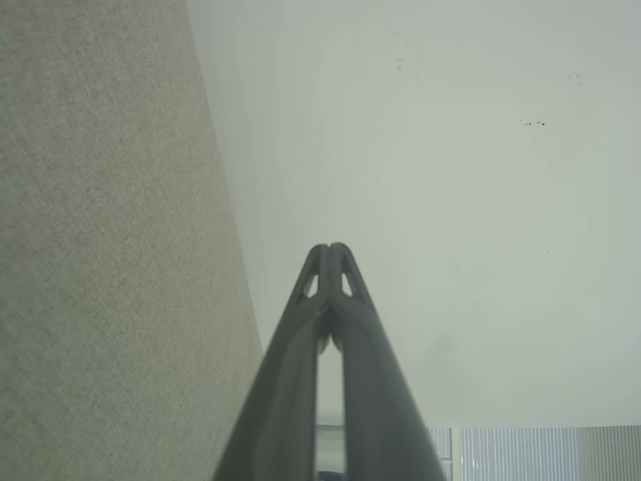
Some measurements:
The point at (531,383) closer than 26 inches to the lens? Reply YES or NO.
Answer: NO
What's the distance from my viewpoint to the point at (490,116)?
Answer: The point at (490,116) has a depth from the camera of 21.3 inches.
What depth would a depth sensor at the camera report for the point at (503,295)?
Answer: The z-distance from the camera to the point at (503,295) is 30.9 inches.
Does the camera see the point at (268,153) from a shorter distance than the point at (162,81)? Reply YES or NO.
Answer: NO
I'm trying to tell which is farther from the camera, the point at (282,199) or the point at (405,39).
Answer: As for the point at (282,199) and the point at (405,39), the farther away is the point at (282,199).
